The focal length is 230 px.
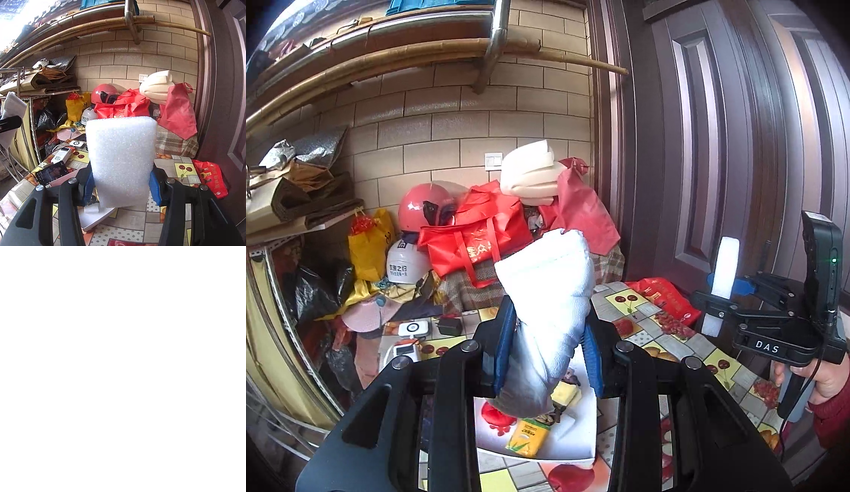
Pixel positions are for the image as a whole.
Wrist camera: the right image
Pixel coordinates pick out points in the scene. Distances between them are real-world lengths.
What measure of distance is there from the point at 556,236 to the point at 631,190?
0.934 m

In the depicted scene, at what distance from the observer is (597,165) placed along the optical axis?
1.067m

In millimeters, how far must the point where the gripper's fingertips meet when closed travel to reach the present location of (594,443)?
350

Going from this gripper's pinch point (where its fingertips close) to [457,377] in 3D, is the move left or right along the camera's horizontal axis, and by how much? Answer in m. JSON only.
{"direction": "left", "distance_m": 0.027}

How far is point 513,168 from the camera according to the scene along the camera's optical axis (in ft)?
2.813

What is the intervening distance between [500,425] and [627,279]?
0.860m

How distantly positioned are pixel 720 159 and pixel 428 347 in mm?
1152

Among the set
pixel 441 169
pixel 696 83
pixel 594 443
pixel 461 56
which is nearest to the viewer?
pixel 594 443

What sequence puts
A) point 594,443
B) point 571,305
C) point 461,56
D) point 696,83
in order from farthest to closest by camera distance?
point 696,83
point 461,56
point 594,443
point 571,305

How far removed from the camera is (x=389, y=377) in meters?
0.055

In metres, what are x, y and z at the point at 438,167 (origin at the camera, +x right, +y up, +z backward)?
(-0.490, 0.369, -0.949)

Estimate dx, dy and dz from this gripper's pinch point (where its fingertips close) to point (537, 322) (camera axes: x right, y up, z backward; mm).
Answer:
(-3, 4, 37)

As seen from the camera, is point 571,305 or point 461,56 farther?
point 461,56

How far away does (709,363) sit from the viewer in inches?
17.45

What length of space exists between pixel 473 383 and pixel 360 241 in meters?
0.872

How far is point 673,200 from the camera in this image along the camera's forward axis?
906mm

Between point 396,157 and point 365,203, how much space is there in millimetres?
268

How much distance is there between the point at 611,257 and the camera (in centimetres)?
92.5

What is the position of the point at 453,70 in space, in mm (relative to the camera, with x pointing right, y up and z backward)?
(-434, 851, -813)

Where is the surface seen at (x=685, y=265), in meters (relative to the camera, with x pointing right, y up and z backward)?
(0.617, -0.082, -0.884)

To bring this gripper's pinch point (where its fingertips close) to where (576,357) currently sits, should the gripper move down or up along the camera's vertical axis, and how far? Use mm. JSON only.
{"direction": "down", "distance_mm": 241}

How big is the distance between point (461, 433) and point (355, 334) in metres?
1.068

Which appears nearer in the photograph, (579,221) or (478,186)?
(579,221)

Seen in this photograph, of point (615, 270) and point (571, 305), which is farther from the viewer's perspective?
point (615, 270)

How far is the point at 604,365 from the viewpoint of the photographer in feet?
0.234

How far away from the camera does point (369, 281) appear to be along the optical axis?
0.761 metres

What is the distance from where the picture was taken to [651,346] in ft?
1.807
